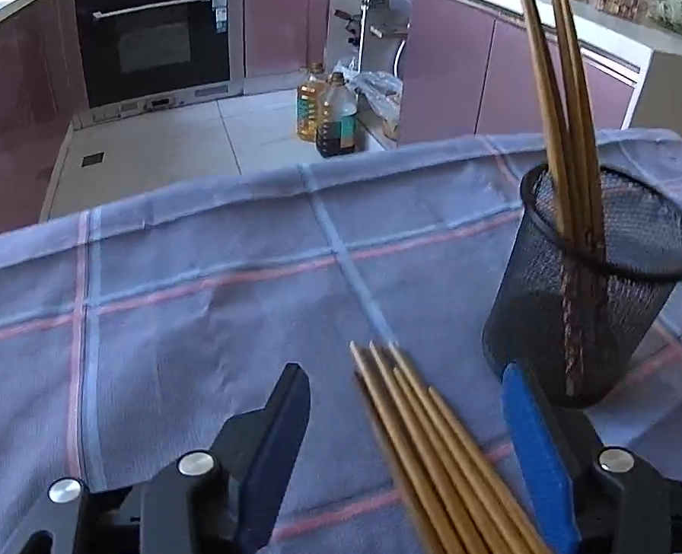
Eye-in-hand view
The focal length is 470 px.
- checking depth order, the loose chopsticks located at (x=461, y=492) or the point at (x=274, y=206) nearer the camera? Answer in a sentence.
- Between the loose chopsticks located at (x=461, y=492) and the point at (x=274, y=206), the one that comes first in depth is the loose chopsticks located at (x=461, y=492).
- Could you estimate how far the point at (x=347, y=96) is from the camera? No need to be exact. Answer in a sentence.
- The point at (x=347, y=96) has a depth from the camera of 1.75 meters.
- Which one is less deep in the scene, the point at (x=87, y=336) or the point at (x=137, y=4)? Answer in a sentence.
- Looking at the point at (x=87, y=336) and the point at (x=137, y=4), what sits nearer the lens is the point at (x=87, y=336).
- Estimate how far the point at (x=40, y=491) lies from the point at (x=347, y=96) in the physical scene. No need to be exact. Answer in a sentence.
- The real-world distance between the point at (x=347, y=96) and the point at (x=40, y=491) is approximately 1.78 meters.
